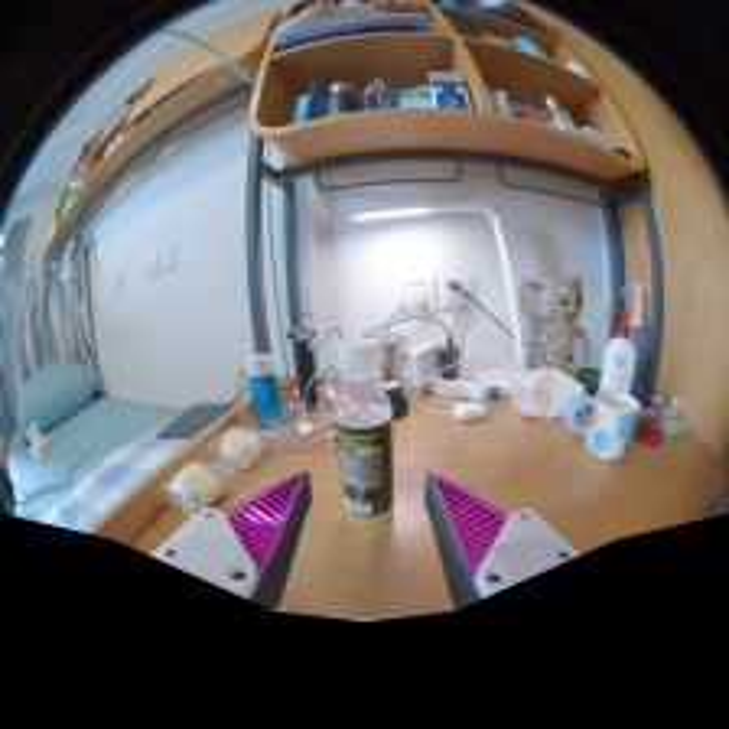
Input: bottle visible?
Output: Yes.
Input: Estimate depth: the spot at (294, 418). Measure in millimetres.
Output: Approximately 553 millimetres.
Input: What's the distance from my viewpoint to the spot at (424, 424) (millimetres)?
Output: Approximately 509 millimetres.
